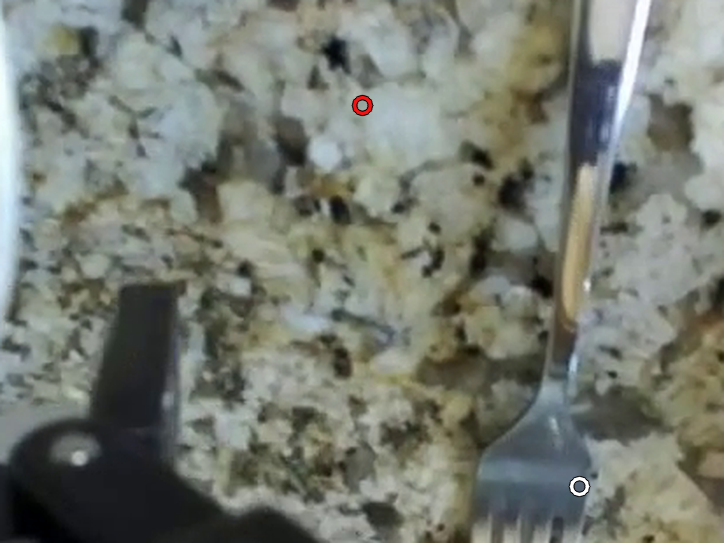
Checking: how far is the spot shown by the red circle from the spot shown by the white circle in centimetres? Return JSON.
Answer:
{"estimate_cm": 9.7}
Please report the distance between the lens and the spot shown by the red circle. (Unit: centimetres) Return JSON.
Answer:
{"estimate_cm": 24.7}
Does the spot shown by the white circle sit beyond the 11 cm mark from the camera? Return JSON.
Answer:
{"estimate": true}
